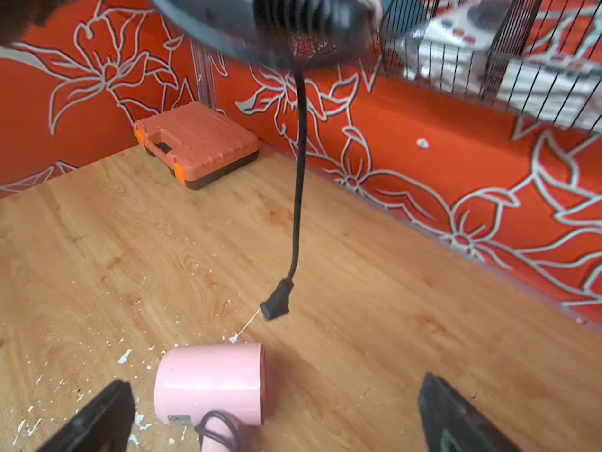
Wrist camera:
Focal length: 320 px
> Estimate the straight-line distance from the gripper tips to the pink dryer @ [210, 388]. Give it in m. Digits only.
0.258
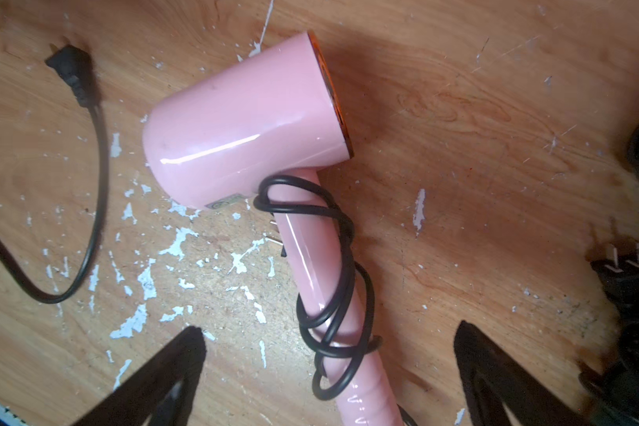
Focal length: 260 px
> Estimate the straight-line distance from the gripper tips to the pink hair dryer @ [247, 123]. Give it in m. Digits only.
0.104
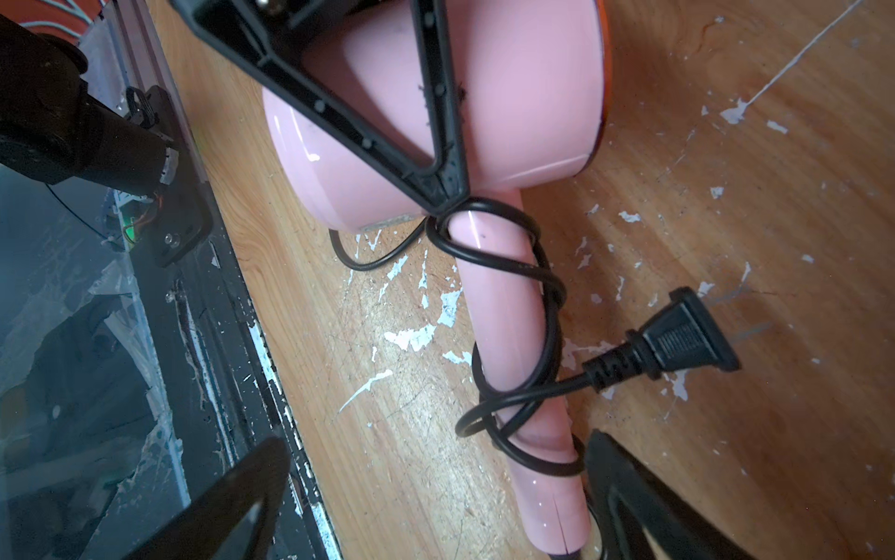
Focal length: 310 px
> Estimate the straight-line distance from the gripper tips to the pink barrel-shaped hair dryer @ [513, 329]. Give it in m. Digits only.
0.053
